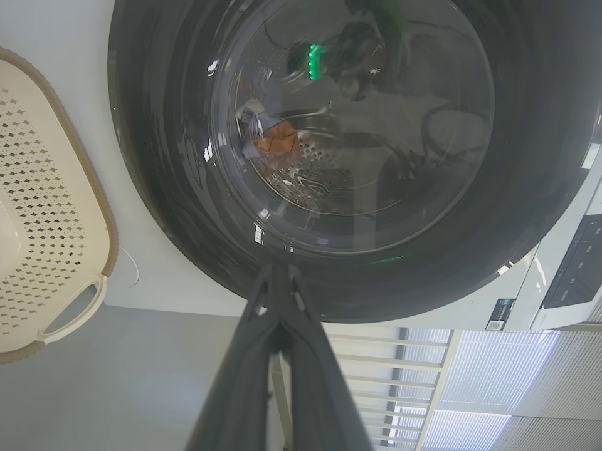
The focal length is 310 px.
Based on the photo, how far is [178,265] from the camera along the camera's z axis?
45.7cm

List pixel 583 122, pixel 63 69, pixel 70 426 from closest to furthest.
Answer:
1. pixel 583 122
2. pixel 63 69
3. pixel 70 426

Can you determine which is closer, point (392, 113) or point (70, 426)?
point (392, 113)

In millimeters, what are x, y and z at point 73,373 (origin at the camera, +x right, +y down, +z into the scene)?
(-375, 246, 481)

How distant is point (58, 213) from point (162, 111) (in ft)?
0.791

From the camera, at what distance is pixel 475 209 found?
327 mm

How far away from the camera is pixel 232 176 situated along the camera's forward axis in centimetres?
37.1

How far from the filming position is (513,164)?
287 mm

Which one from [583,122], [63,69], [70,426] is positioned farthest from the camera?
[70,426]

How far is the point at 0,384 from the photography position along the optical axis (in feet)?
1.208

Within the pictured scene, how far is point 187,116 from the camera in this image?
1.021ft

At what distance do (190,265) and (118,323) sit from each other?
0.272 meters

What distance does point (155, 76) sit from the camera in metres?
0.282

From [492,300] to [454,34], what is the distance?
1.114 ft

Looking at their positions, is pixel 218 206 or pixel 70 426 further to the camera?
pixel 70 426

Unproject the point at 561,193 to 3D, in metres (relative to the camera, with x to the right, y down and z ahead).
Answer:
(0.239, -0.029, 0.278)

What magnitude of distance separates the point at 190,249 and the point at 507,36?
0.390 m

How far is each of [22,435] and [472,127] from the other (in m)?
0.692

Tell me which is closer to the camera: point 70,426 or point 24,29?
point 24,29

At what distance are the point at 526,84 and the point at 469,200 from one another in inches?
4.69

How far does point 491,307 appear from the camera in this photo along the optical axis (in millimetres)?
428

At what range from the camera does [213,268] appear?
39.5cm

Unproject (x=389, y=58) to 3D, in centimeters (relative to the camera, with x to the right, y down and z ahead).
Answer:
(9.2, -17.3, 31.0)
